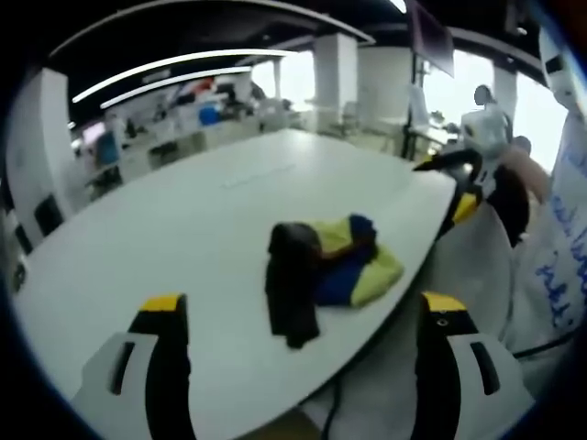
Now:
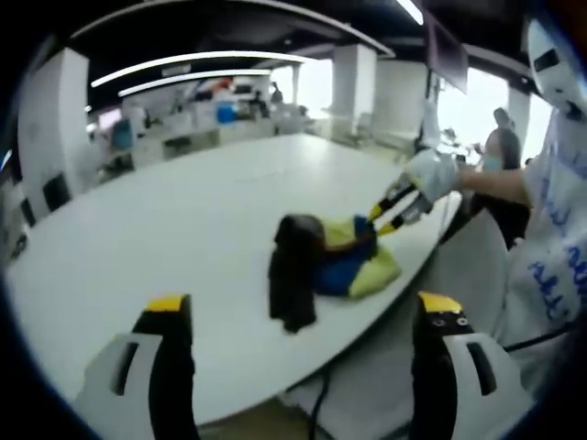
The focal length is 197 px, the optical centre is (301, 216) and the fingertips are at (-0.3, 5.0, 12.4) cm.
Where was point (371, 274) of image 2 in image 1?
[372, 278]
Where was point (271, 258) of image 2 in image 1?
[266, 270]
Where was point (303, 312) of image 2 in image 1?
[304, 326]
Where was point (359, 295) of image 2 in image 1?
[361, 302]
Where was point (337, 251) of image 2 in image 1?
[334, 258]
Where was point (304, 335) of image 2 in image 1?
[309, 350]
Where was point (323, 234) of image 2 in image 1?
[317, 242]
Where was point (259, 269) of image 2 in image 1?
[255, 282]
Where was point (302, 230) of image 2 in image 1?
[295, 240]
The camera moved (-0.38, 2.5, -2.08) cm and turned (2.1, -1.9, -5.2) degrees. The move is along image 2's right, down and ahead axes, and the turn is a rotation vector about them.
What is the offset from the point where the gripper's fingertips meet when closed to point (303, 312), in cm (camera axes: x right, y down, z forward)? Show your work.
In image 1: (304, 326)
Lens distortion: too large to triangulate
Estimated depth ≈ 25.4 cm
Right of the camera ≈ 0.2 cm
Down from the camera ≈ 13.5 cm
From the fingertips = (right, down, depth) - fingertips = (0.2, 13.5, 25.4) - (-0.3, 5.0, 12.4) = (0.5, 8.5, 13.0) cm
Between the fingers? no
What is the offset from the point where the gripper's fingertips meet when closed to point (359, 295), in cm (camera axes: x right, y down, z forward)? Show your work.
In image 1: (361, 302)
Lens distortion: too large to triangulate
Estimated depth ≈ 28.9 cm
Right of the camera ≈ 9.4 cm
Down from the camera ≈ 12.8 cm
From the fingertips = (right, down, depth) - fingertips = (9.4, 12.8, 28.9) - (-0.3, 5.0, 12.4) = (9.7, 7.8, 16.5) cm
Between the fingers? no
